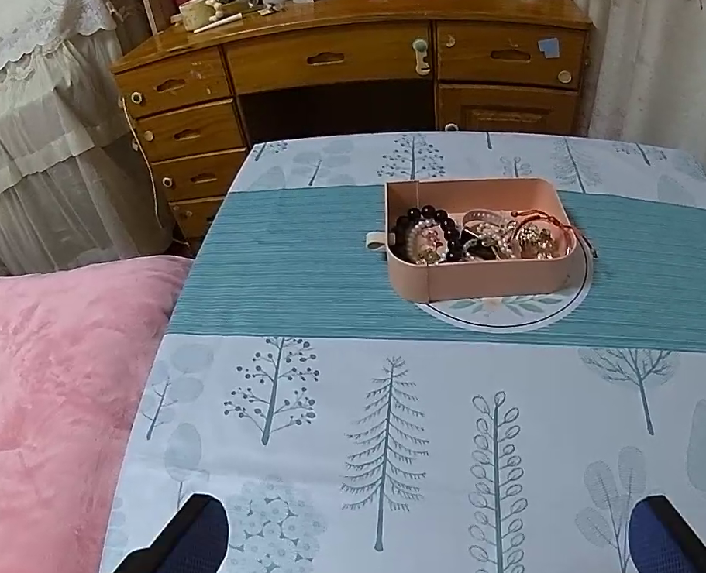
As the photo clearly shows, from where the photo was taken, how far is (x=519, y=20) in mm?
887

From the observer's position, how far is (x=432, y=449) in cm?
34.4

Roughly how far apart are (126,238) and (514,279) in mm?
1312

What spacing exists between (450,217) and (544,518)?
33.1cm

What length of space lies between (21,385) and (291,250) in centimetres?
53.8

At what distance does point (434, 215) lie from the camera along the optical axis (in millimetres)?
502

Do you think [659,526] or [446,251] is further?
[446,251]

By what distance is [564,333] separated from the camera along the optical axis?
39.5cm

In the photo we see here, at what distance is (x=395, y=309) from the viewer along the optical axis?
444 millimetres

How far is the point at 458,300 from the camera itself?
439 millimetres

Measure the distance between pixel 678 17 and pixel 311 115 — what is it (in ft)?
3.640

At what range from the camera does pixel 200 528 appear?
9.3 cm

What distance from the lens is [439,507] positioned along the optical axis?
0.312 m

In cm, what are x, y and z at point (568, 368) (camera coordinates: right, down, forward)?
(18.2, 6.7, 37.0)

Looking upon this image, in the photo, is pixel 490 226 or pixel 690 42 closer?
pixel 490 226

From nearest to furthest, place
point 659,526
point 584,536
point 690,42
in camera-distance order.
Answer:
point 659,526 → point 584,536 → point 690,42

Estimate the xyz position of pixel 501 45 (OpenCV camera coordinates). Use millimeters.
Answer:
(306, -557, 943)

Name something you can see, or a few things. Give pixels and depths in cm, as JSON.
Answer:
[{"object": "desk", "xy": [349, 65], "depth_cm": 104.9}, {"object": "worktop", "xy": [473, 460], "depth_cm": 33.2}, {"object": "tray", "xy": [480, 282], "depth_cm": 42.1}, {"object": "round mat", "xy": [507, 313], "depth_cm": 42.0}, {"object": "tree-printed counter", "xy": [426, 460], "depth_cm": 33.9}]
